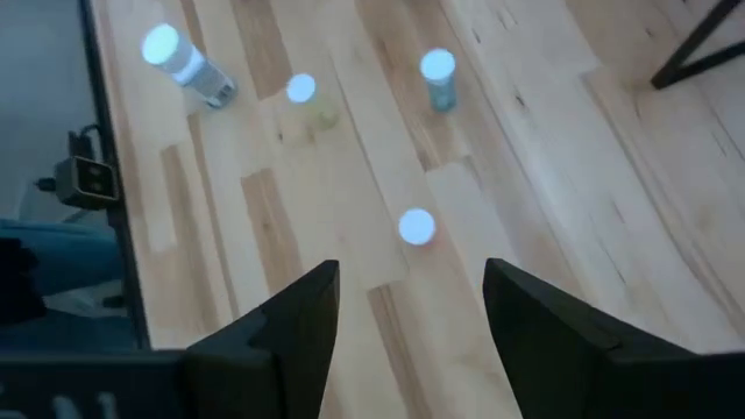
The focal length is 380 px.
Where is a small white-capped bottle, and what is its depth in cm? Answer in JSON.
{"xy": [171, 52], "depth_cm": 33.8}
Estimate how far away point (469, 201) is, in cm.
33.2
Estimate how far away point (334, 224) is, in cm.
35.9
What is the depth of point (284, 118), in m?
0.394
